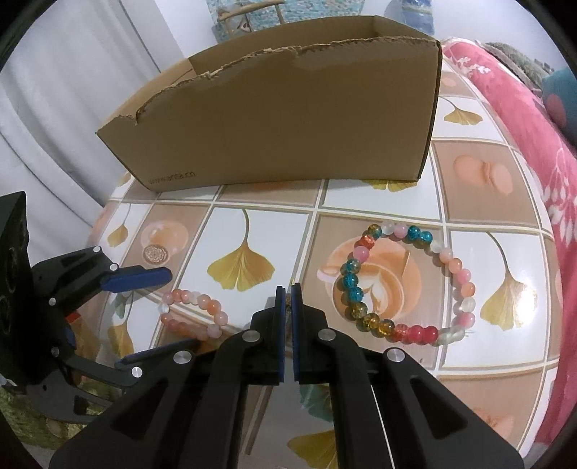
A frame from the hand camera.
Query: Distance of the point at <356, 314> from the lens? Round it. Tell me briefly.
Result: The z-distance from the camera to the point at <356, 314> is 12 centimeters.
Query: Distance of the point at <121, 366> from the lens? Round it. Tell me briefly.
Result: The z-distance from the camera to the point at <121, 366> is 8 centimeters.
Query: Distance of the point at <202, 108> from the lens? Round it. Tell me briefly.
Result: The z-distance from the camera to the point at <202, 108> is 13 centimeters.
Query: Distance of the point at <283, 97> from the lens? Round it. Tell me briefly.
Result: The z-distance from the camera to the point at <283, 97> is 12 centimeters.
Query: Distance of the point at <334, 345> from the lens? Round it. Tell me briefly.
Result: The z-distance from the camera to the point at <334, 345> is 7 centimeters.
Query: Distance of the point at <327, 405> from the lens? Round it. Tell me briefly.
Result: The z-distance from the camera to the point at <327, 405> is 10 centimeters.
